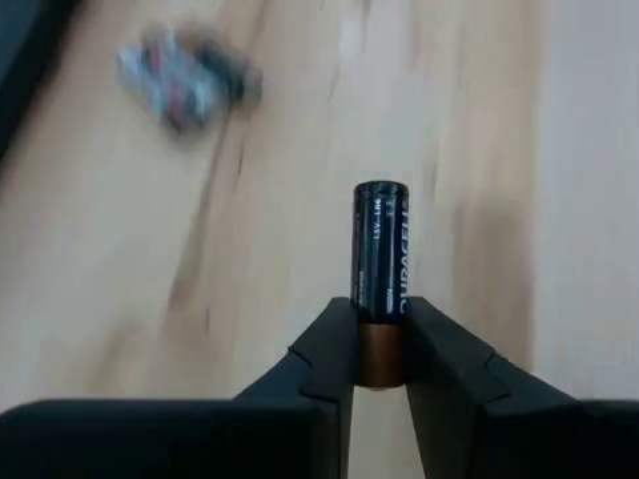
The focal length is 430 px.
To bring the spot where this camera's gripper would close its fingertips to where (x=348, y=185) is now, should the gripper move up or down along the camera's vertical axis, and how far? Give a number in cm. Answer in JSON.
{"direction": "up", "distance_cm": 4.1}

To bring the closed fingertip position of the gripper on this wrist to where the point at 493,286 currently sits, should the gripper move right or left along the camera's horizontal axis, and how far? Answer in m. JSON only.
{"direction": "right", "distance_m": 0.045}

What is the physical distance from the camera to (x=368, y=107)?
0.182 meters

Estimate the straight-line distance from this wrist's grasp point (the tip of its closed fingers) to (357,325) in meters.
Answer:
0.023

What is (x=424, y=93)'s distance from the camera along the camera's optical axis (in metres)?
0.181

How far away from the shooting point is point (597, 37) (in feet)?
0.587

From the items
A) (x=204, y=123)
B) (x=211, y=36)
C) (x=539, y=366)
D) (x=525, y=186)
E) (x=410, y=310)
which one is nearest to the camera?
(x=410, y=310)

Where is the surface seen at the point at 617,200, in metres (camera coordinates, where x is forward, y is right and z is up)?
(0.152, 0.110, 0.015)

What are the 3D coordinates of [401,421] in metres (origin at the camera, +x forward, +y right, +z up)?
(0.137, 0.026, -0.059)

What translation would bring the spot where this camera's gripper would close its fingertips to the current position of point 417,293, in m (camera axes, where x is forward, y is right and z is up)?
(0.042, 0.019, 0.001)

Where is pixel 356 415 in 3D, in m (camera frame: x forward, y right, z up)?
(0.139, 0.012, -0.058)

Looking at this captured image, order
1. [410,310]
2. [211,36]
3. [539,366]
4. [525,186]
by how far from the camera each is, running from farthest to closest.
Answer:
[211,36] > [525,186] > [539,366] > [410,310]

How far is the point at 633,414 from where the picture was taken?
0.034m

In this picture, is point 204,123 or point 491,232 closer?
point 491,232

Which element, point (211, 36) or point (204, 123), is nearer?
point (204, 123)

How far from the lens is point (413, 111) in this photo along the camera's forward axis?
0.178 m

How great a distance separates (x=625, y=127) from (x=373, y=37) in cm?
11.2

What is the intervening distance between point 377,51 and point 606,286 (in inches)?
5.27

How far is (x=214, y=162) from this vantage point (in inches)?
7.19

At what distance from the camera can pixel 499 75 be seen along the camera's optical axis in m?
0.179

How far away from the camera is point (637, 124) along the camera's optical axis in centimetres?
16.2

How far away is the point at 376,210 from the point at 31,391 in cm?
14.3

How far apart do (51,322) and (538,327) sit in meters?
0.177

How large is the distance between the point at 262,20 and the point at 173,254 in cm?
12.1

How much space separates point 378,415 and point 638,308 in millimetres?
94

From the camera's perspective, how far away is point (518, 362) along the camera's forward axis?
5.42 inches
